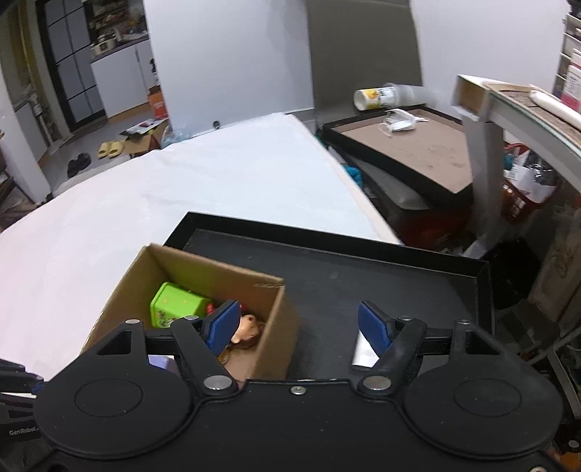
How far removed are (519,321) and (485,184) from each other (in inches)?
25.43

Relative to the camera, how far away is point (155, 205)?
1.469 ft

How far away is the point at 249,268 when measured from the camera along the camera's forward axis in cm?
34.0

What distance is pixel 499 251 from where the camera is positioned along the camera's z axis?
534 millimetres

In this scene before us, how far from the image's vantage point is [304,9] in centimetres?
111.2

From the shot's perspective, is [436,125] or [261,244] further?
[436,125]

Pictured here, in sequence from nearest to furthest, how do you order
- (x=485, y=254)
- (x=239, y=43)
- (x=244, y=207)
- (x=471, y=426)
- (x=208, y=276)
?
(x=471, y=426) → (x=208, y=276) → (x=244, y=207) → (x=485, y=254) → (x=239, y=43)

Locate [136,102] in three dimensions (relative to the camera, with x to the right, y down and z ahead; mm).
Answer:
(-1602, -1365, 2066)

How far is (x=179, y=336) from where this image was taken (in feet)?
0.256

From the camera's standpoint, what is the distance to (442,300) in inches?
11.29

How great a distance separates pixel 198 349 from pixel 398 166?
18.49 inches

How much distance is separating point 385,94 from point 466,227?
0.445 metres

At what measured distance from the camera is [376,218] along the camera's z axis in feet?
1.258

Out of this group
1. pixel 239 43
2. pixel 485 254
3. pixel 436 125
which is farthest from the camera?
pixel 239 43

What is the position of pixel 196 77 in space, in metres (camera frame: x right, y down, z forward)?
(-0.570, -0.907, 1.232)

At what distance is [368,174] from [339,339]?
33.7 cm

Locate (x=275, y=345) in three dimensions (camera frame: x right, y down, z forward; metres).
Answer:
(-0.018, 0.081, 0.197)

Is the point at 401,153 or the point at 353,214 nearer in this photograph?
the point at 353,214

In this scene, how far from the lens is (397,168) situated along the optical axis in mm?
460

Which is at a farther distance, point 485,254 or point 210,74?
point 210,74

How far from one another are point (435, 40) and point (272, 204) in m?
0.774

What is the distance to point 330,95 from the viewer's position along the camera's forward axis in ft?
2.251

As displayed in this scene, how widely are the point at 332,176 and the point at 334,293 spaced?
0.231 m
